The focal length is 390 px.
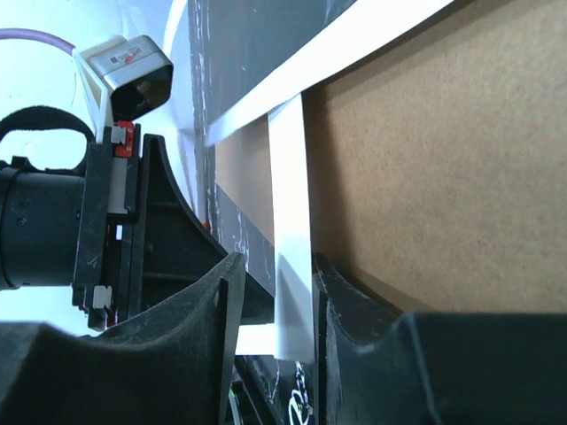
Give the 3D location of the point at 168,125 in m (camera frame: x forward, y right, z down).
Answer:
(0.537, -0.159, -0.121)

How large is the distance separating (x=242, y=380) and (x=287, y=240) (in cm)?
20.1

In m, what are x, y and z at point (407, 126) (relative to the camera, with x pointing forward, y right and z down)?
(0.101, 0.033, -0.023)

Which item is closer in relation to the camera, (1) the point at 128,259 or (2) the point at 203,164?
(1) the point at 128,259

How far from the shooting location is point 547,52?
0.211ft

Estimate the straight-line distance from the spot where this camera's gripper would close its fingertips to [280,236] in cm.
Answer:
2.1

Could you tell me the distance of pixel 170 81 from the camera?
0.780 feet

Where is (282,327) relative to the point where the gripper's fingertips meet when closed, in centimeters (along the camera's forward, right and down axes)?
(1.7, 0.4, 3.1)

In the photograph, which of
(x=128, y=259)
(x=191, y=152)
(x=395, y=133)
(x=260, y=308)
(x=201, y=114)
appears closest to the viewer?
(x=395, y=133)

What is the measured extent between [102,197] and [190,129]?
1.270 feet

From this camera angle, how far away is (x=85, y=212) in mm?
171

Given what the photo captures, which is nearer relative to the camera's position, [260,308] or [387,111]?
[387,111]

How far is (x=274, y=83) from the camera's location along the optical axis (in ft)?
0.567

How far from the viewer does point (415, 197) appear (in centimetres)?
10.0

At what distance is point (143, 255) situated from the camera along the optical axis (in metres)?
0.185

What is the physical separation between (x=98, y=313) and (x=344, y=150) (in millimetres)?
126

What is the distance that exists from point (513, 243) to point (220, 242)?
1.091 ft

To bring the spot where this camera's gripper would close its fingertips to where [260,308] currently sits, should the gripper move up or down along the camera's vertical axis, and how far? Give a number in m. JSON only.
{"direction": "down", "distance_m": 0.034}

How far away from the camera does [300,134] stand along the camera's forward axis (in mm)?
153

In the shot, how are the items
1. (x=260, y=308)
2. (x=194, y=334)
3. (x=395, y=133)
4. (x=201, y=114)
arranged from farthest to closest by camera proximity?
(x=201, y=114) > (x=260, y=308) > (x=395, y=133) > (x=194, y=334)

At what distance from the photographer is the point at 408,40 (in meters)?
0.098

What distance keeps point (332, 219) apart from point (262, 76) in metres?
0.112

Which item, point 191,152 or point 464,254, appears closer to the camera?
point 464,254

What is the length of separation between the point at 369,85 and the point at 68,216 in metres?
0.144

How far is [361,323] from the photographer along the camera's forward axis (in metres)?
0.078

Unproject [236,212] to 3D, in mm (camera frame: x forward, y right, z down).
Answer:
(308, -38, 0)

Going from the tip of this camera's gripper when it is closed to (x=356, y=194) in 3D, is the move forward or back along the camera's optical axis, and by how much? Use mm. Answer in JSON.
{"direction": "back", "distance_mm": 21}
